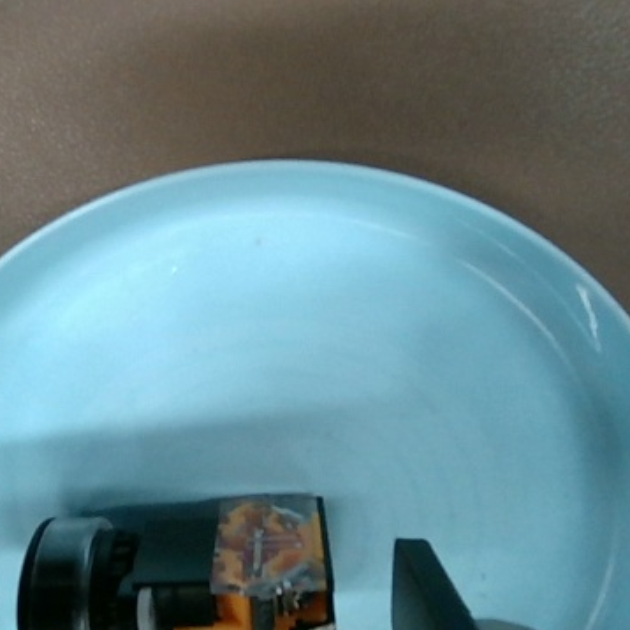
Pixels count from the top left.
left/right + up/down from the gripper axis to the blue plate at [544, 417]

right 3.1 in, up 1.6 in

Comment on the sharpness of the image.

Somewhat soft and grainy

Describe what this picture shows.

A black and orange device with a clear section lies on a light blue plate on a brown surface, with a dark gripper finger visible at the bottom edge.

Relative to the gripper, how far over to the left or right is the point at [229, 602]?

right 0.4 in

